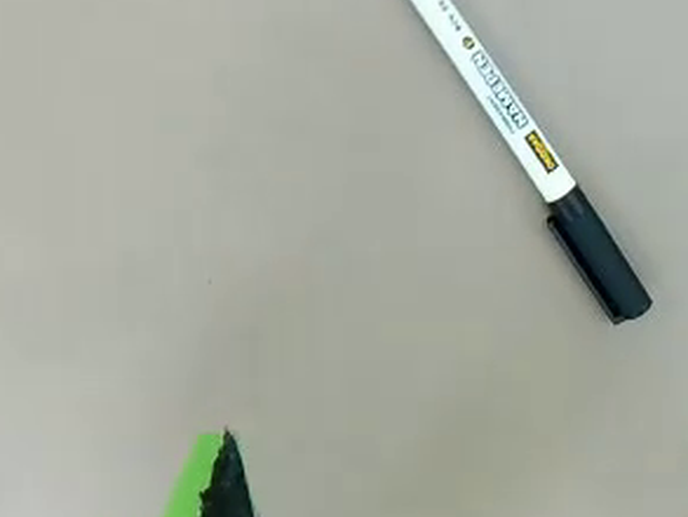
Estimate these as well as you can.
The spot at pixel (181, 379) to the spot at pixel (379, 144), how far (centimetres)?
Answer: Around 11 centimetres
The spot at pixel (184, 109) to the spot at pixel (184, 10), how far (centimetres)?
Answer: Around 3 centimetres
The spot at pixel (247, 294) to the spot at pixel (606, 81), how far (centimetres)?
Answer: Around 14 centimetres
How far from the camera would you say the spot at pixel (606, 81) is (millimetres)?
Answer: Around 261 millimetres
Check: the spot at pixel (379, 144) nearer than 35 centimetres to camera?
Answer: Yes
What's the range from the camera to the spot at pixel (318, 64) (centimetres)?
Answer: Around 27 centimetres
